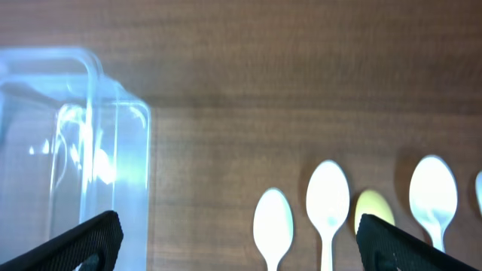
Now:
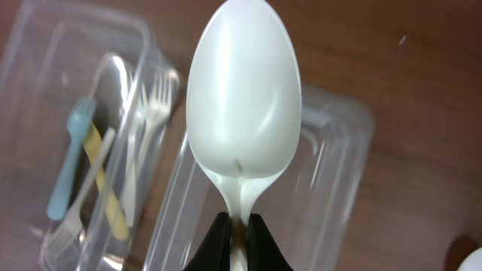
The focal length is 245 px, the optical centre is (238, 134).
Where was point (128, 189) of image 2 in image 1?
out of view
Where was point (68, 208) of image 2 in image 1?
out of view
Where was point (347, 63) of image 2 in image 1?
[158, 28]
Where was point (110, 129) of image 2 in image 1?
out of view
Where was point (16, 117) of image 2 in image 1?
out of view
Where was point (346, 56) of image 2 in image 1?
[156, 22]
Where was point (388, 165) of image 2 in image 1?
[221, 114]
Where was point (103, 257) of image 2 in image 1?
out of view
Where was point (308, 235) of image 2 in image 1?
[160, 214]
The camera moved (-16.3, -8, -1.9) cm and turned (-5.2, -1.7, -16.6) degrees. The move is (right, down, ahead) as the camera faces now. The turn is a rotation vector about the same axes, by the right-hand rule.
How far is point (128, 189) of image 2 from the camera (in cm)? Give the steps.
Same point in image 1: out of view, so can't triangulate
Depth ≈ 29.1 cm
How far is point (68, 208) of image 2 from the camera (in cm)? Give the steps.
Same point in image 1: out of view, so can't triangulate
Depth ≈ 29.8 cm
